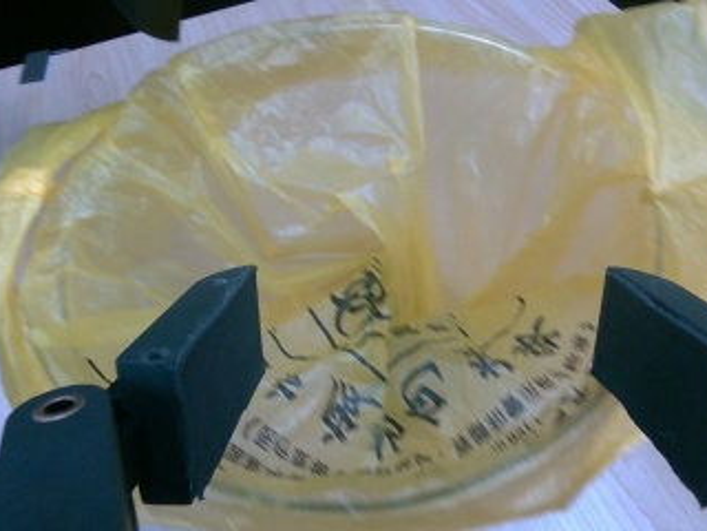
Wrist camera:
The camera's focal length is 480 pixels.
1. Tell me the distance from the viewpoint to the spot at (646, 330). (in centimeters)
7.6 cm
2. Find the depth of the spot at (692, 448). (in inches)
2.7 in
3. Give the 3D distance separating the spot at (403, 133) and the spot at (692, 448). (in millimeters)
139 mm
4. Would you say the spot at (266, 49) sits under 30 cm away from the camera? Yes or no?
Yes
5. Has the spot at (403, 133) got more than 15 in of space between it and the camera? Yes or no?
No
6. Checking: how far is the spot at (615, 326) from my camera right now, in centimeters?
8.5 cm
